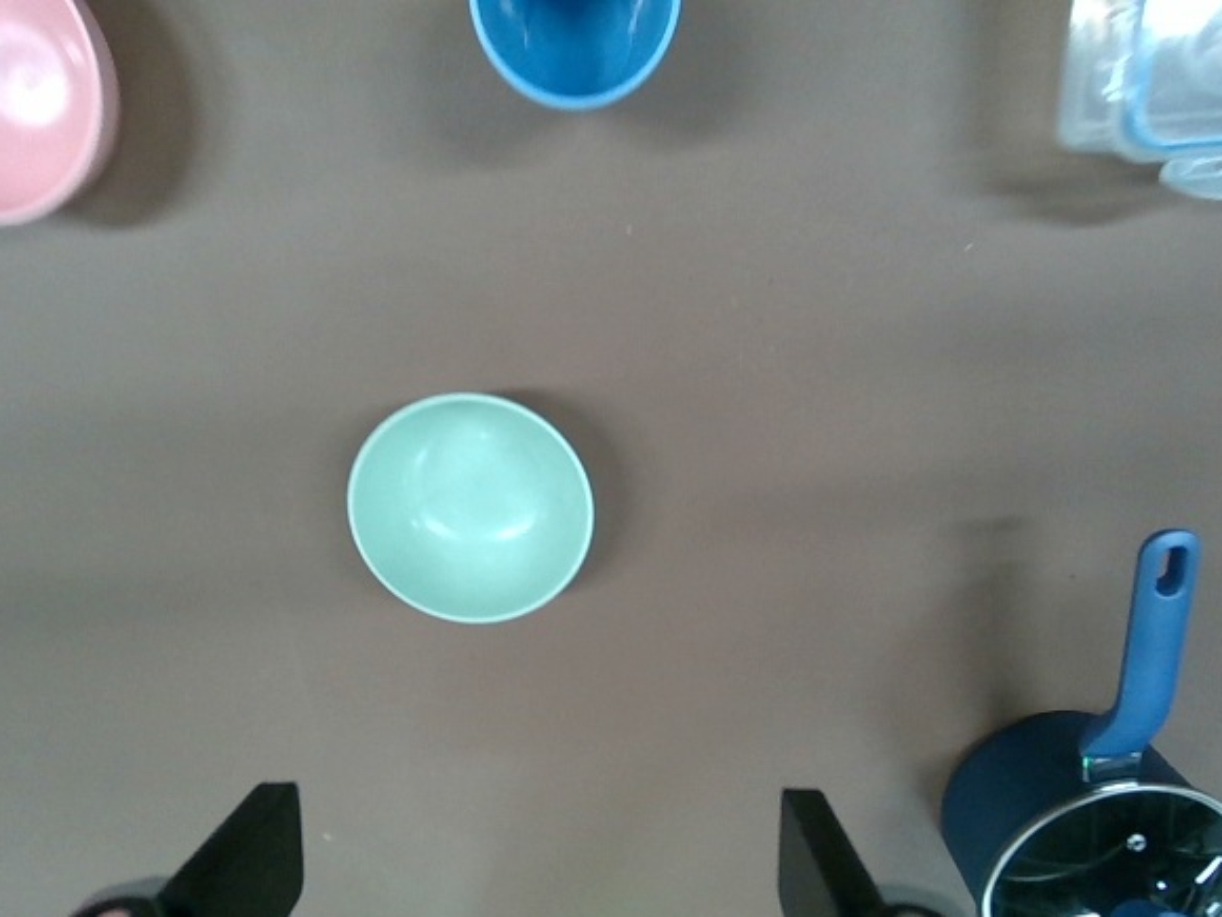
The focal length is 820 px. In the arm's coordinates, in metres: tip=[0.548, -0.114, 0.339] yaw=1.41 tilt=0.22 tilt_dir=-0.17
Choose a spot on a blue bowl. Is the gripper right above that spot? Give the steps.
Blue bowl: at (576, 53)
Where the gripper would land: (577, 417)
Error right in the image ≈ 0.003 m
Error up in the image ≈ 0.193 m
Image right, in the arm's axes = (cos(yaw), sin(yaw)) = (cos(1.41), sin(1.41)) = (0.160, 0.987)
Image up, in the arm's axes = (-sin(yaw), cos(yaw)) = (-0.987, 0.160)
Move = error right · image right + error up · image up = 0.003 · (0.160, 0.987) + 0.193 · (-0.987, 0.160) = (-0.190, 0.034) m
New position = tip + move = (0.548, -0.114) + (-0.190, 0.034) = (0.358, -0.080) m
Length of the move = √((-0.190)² + 0.034²) = 0.193 m
Lined up (within 0.02 m)? 0.193 ≥ 0.02, so no
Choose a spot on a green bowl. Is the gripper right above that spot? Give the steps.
Green bowl: at (472, 511)
Where the gripper would land: (577, 417)
Error right in the image ≈ -0.066 m
Error up in the image ≈ -0.058 m
Image right, in the arm's axes = (cos(yaw), sin(yaw)) = (cos(1.41), sin(1.41)) = (0.160, 0.987)
Image up, in the arm's axes = (-sin(yaw), cos(yaw)) = (-0.987, 0.160)
Move = error right · image right + error up · image up = -0.066 · (0.160, 0.987) + (-0.058) · (-0.987, 0.160) = (0.047, -0.074) m
New position = tip + move = (0.548, -0.114) + (0.047, -0.074) = (0.595, -0.188) m
Length of the move = √(0.047² + (-0.074)²) = 0.088 m
Lined up (within 0.02 m)? 0.088 ≥ 0.02, so no
